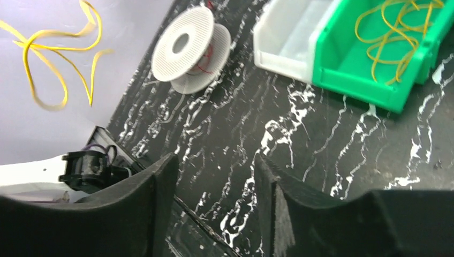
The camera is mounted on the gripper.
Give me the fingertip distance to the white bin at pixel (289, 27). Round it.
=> approximately 37 centimeters
